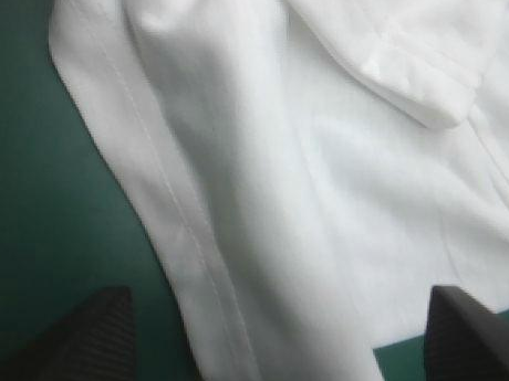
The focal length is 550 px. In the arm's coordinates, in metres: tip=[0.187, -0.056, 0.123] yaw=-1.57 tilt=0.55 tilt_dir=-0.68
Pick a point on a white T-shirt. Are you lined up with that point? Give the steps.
White T-shirt: at (339, 129)
Going straight down, the gripper lands at: (241, 301)
Offset right in the image ≈ 0.039 m
Offset up in the image ≈ 0.051 m
Image right, in the arm's axes = (cos(yaw), sin(yaw)) = (cos(-1.57), sin(-1.57)) = (0.001, -1.000)
Image up, in the arm's axes = (-sin(yaw), cos(yaw)) = (1.000, 0.001)
Move = offset right · image right + offset up · image up = 0.039 · (0.001, -1.000) + 0.051 · (1.000, 0.001) = (0.051, -0.039) m
Target = tip + move = (0.187, -0.056) + (0.051, -0.039) = (0.238, -0.095) m
Length of the move = √(0.051² + (-0.039)²) = 0.064 m
Lined up (within 0.02 m)? 0.064 ≥ 0.02, so no
